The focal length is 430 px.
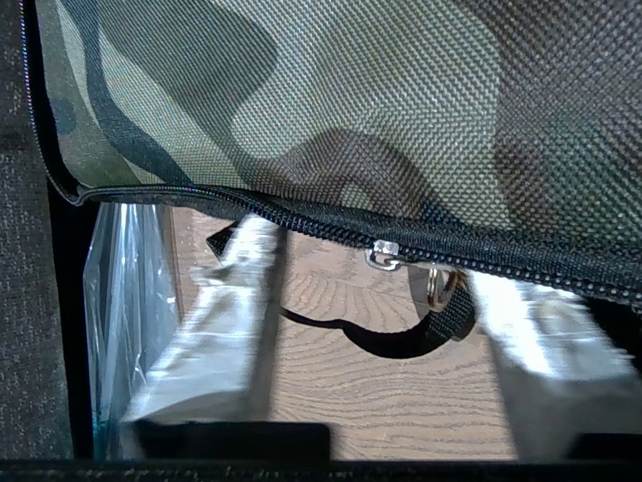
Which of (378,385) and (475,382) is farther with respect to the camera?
(378,385)

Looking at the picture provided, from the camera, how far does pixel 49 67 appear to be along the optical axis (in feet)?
0.57

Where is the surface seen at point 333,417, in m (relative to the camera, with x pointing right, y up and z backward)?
(0.010, -0.144, -0.350)

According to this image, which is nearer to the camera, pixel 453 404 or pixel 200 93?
pixel 200 93

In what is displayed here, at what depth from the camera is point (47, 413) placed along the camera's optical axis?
0.50 metres

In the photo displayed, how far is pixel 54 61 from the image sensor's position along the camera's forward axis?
16.8cm

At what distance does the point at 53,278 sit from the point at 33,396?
0.13 m

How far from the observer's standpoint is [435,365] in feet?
0.91

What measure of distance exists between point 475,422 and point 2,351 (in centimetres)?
47.8

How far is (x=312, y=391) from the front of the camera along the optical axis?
14.42 inches

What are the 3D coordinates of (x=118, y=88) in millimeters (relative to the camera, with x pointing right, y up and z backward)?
(-67, 50, -145)

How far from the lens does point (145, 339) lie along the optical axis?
49.5 centimetres

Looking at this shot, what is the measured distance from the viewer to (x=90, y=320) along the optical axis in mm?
494

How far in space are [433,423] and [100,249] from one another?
1.301 feet

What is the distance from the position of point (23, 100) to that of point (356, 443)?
1.458ft

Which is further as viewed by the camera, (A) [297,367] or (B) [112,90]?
(A) [297,367]

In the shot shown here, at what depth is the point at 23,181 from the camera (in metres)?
0.47
